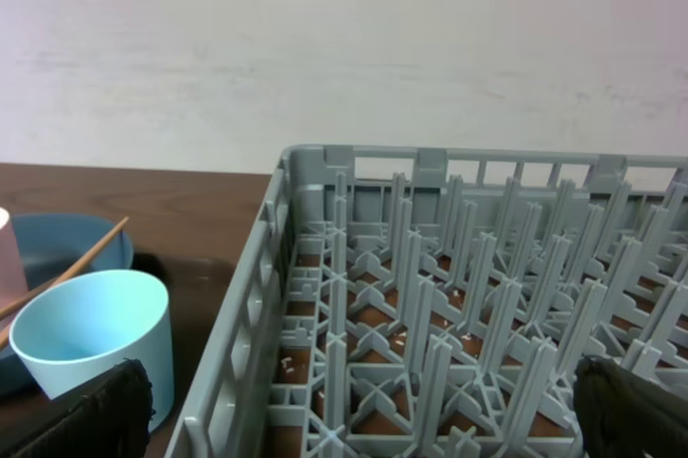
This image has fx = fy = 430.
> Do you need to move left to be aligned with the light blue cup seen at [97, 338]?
yes
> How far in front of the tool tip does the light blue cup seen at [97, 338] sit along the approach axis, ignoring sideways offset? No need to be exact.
I'd say 14 cm.
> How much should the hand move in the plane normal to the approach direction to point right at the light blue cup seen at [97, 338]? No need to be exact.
Move 16 cm to the left and 10 cm down.
